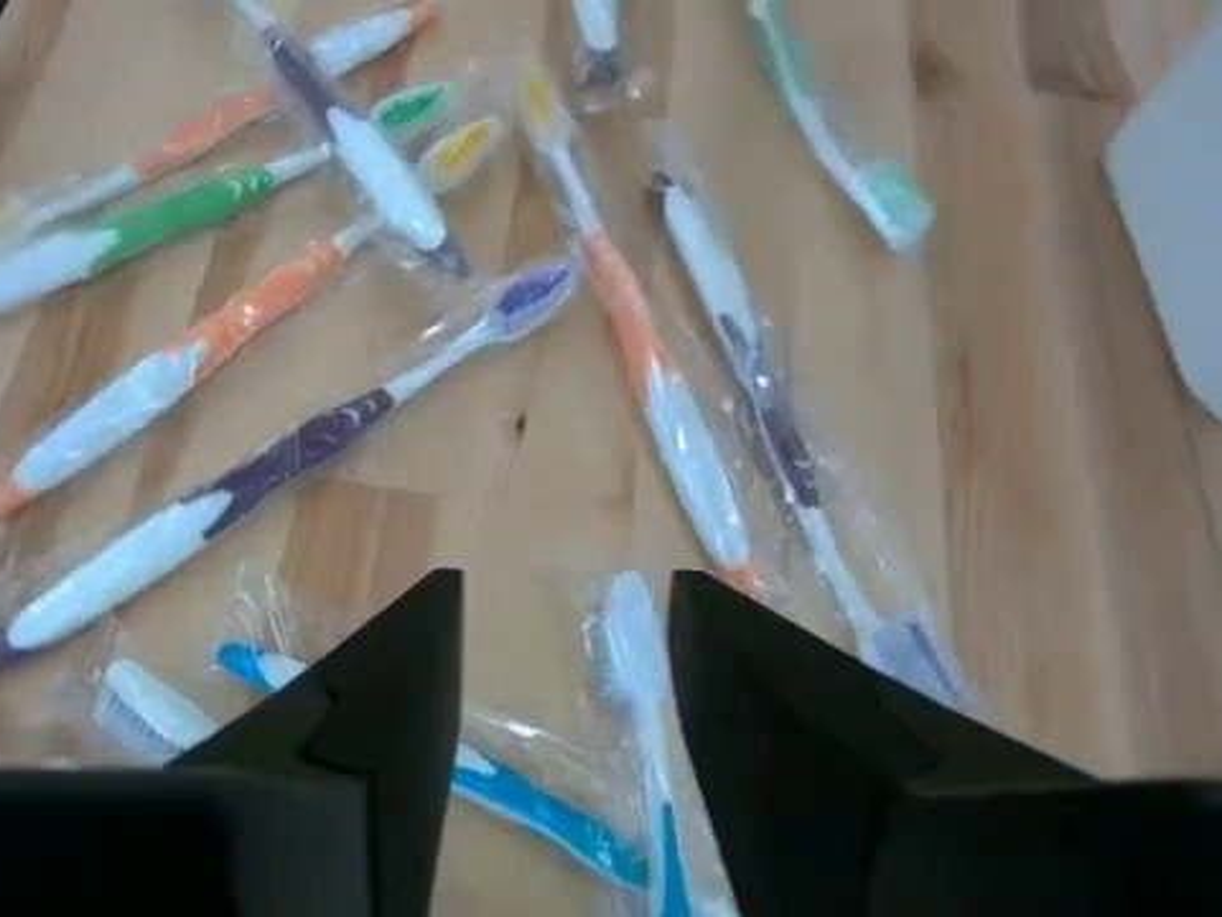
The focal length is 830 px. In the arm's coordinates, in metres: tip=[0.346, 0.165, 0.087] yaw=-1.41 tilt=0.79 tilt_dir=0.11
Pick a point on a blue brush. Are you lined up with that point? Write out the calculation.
Blue brush: pixel (528, 796)
Going straight down, the gripper lands at: (512, 709)
Gap right in the picture ~ 0.004 m
Gap up in the picture ~ -0.020 m
Picture right, in the arm's axes = (cos(yaw), sin(yaw)) = (cos(-1.41), sin(-1.41)) = (0.160, -0.987)
Picture up, in the arm's axes = (-sin(yaw), cos(yaw)) = (0.987, 0.160)
Move = gap right * picture right + gap up * picture up = 0.004 * (0.160, -0.987) + (-0.020) * (0.987, 0.160) = (-0.019, -0.007) m
Goal = tip + move = (0.346, 0.165) + (-0.019, -0.007) = (0.327, 0.158) m
Length of the move = sqrt((-0.019)**2 + (-0.007)**2) = 0.02025 m
Lined up (within 0.02 m)? 0.02025 >= 0.02, so no
